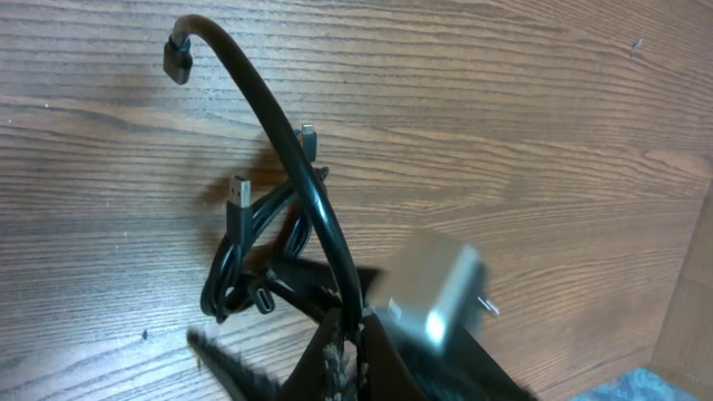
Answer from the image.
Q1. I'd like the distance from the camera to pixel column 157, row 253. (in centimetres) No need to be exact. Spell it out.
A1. twenty-six centimetres

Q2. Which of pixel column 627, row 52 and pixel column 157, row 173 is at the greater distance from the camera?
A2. pixel column 627, row 52

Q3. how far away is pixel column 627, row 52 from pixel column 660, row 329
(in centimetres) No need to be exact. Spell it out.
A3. fifty-nine centimetres

